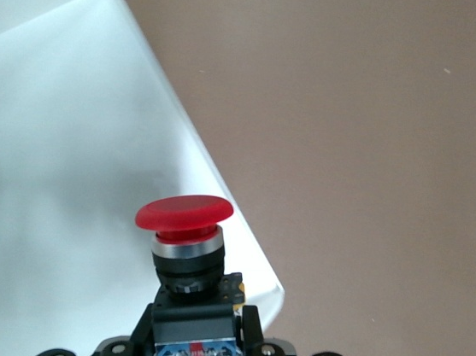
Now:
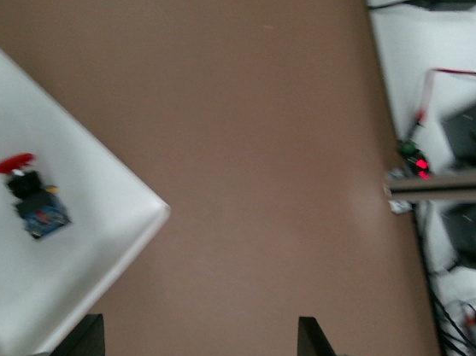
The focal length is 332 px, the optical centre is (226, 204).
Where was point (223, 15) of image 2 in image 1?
[392, 42]
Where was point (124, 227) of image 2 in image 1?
hidden
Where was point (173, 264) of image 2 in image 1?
hidden
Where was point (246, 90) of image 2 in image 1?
[392, 141]
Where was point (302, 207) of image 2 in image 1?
[416, 307]
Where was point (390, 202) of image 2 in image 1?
out of view
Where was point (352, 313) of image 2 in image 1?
out of view
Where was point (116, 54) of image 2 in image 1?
[249, 55]
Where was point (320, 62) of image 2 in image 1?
out of view
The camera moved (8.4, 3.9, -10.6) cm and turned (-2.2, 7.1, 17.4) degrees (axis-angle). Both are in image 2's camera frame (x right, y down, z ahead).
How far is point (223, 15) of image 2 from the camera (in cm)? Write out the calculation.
In image 1: (392, 42)
Lens distortion: small
Without the rotation = (392, 42) rotated by (2.2, -7.1, -17.4) degrees = (291, -2)
Shift in x = 291 − 223 = 68 px
Pixels from centre = 291 − 226 = 65 px
Depth = (focal length × move right − pixels from centre × move ahead) ÷ shift = (332 × 8.4 − 65 × (-10.6)) ÷ 68 = (2788.8 − (-689)) ÷ 68 = 3477.8 ÷ 68 = 51.1 cm
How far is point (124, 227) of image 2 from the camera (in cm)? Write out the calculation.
In image 1: hidden, so can't triangulate
Depth ≈ 45.3 cm
